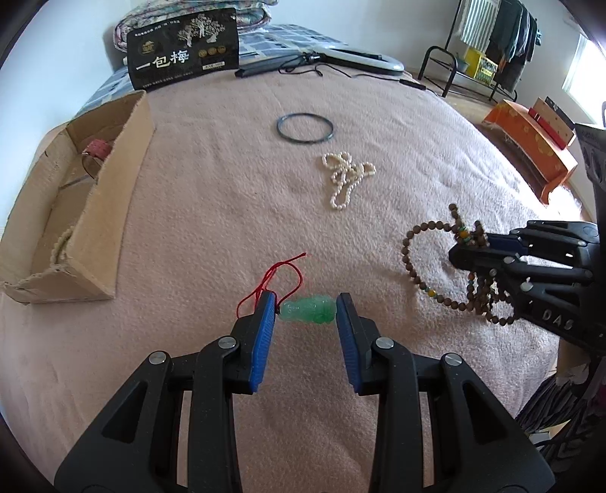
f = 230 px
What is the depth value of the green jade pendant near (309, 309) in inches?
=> From where the picture was taken, the green jade pendant near (309, 309) is about 4.6 inches away.
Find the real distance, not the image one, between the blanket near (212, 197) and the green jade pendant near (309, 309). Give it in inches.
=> The Euclidean distance from the blanket near (212, 197) to the green jade pendant near (309, 309) measures 5.3 inches.
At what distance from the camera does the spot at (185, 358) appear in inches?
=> In this image, the depth of the spot at (185, 358) is roughly 2.8 inches.
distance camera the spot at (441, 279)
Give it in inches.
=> From the lens, the spot at (441, 279) is about 6.7 inches away.
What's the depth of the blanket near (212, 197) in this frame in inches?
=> The range from the camera to the blanket near (212, 197) is 7.6 inches.
